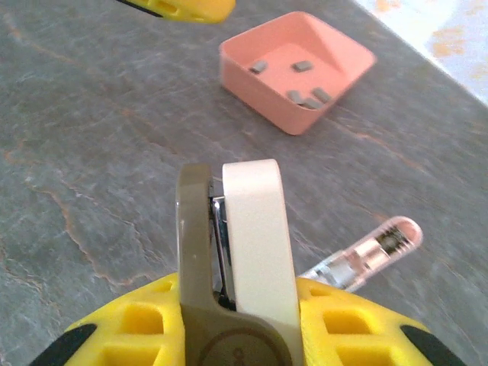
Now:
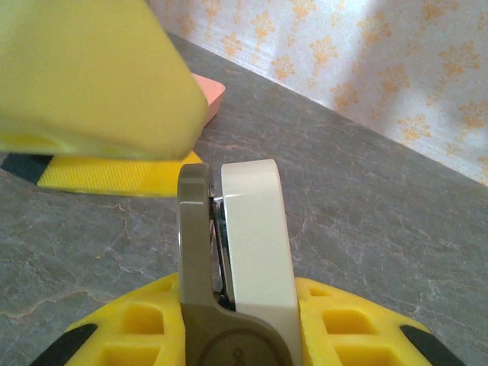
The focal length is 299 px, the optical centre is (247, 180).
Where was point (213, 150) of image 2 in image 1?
[340, 136]
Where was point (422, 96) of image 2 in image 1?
out of view
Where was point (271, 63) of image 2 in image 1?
[433, 33]
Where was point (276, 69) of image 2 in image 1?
[437, 43]
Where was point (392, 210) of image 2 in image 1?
out of view
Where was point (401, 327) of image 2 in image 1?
on the gripper
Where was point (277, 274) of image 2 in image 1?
moved
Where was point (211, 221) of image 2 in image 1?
moved
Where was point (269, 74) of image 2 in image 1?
[425, 47]
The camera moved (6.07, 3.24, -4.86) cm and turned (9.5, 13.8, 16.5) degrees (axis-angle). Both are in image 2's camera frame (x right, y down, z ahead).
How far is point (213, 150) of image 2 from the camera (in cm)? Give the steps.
Same point in image 1: (340, 136)
Lens distortion: small
Without the rotation = (340, 136) rotated by (-9.5, -13.8, -16.5) degrees = (257, 173)
Disparity in x = 257 − 213 = 44 px
Pixels from centre = 257 − 247 = 10 px
Depth = (focal length × move right − pixels from centre × move ahead) / disparity = (299 × 6.07 − 10 × (-4.86)) / 44 = (1814.93 − (-48.6)) / 44 = 1863.53 / 44 = 42.4 cm
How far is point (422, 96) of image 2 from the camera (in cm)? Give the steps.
Same point in image 1: out of view, so can't triangulate
Depth by eye ≈ 51.2 cm
